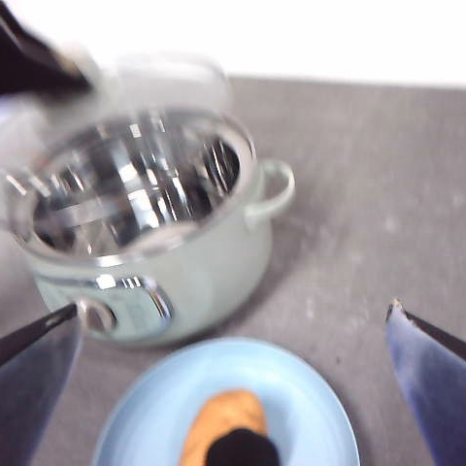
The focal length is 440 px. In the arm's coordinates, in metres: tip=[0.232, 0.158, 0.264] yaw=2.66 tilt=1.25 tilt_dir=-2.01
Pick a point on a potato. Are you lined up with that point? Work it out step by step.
Potato: at (222, 422)
Going straight down, the gripper lands: below the picture
Error right in the picture: about -0.029 m
Error up in the picture: about 0.066 m
Picture right, in the arm's axes = (cos(yaw), sin(yaw)) = (cos(2.66), sin(2.66)) = (-0.886, 0.463)
Picture up, in the arm's axes = (-sin(yaw), cos(yaw)) = (-0.463, -0.886)
Move = error right * picture right + error up * picture up = -0.029 * (-0.886, 0.463) + 0.066 * (-0.463, -0.886) = (-0.005, -0.072) m
New position = tip + move = (0.232, 0.158) + (-0.005, -0.072) = (0.227, 0.086) m
Length of the move = sqrt((-0.005)^2 + (-0.072)^2) = 0.072 m
Lined up (within 0.02 m)? 0.072 >= 0.02, so no
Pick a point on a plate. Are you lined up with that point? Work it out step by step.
Plate: at (305, 389)
Going straight down, the gripper lands: below the picture
Error right in the picture: about 0.035 m
Error up in the picture: about 0.113 m
Picture right, in the arm's axes = (cos(yaw), sin(yaw)) = (cos(2.66), sin(2.66)) = (-0.886, 0.463)
Picture up, in the arm's axes = (-sin(yaw), cos(yaw)) = (-0.463, -0.886)
Move = error right * picture right + error up * picture up = 0.035 * (-0.886, 0.463) + 0.113 * (-0.463, -0.886) = (-0.083, -0.084) m
New position = tip + move = (0.232, 0.158) + (-0.083, -0.084) = (0.149, 0.074) m
Length of the move = sqrt((-0.083)^2 + (-0.084)^2) = 0.118 m
Lined up (within 0.02 m)? 0.118 >= 0.02, so no
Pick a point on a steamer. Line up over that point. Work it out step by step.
Steamer: at (160, 263)
Going straight down, the gripper lands: below the picture
Error right in the picture: about -0.072 m
Error up in the picture: about 0.162 m
Picture right, in the arm's axes = (cos(yaw), sin(yaw)) = (cos(2.66), sin(2.66)) = (-0.886, 0.463)
Picture up, in the arm's axes = (-sin(yaw), cos(yaw)) = (-0.463, -0.886)
Move = error right * picture right + error up * picture up = -0.072 * (-0.886, 0.463) + 0.162 * (-0.463, -0.886) = (-0.011, -0.177) m
New position = tip + move = (0.232, 0.158) + (-0.011, -0.177) = (0.221, -0.019) m
Length of the move = sqrt((-0.011)^2 + (-0.177)^2) = 0.177 m
Lined up before moving (within 0.02 m)? 0.177 >= 0.02, so no
